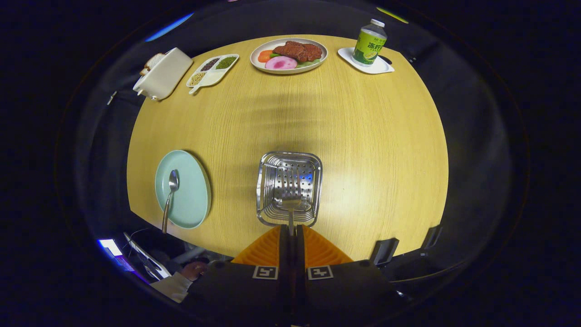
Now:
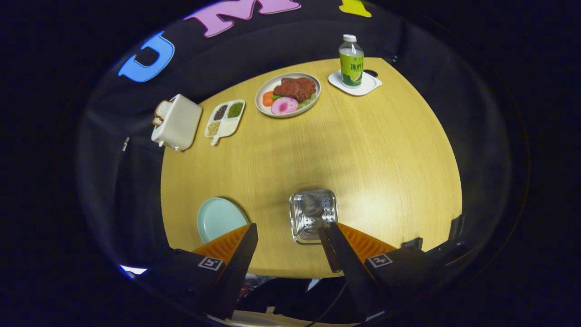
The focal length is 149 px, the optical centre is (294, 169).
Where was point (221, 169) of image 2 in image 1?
[191, 121]
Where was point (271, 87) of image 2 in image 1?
[272, 47]
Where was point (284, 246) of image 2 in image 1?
[243, 220]
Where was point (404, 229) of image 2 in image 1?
[382, 225]
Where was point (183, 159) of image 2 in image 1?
[157, 108]
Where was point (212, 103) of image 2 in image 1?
[205, 56]
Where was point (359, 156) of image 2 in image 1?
[353, 130]
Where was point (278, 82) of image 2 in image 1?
[282, 44]
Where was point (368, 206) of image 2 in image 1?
[350, 189]
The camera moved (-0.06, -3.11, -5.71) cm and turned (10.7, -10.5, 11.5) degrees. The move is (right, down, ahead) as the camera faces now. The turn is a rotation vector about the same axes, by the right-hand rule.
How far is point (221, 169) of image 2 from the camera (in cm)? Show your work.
Match in image 1: (191, 121)
Lens distortion: too large to triangulate
Estimated depth ≈ 42.6 cm
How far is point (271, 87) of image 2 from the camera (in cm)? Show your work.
Match in image 1: (272, 47)
Lens distortion: too large to triangulate
Estimated depth ≈ 44.1 cm
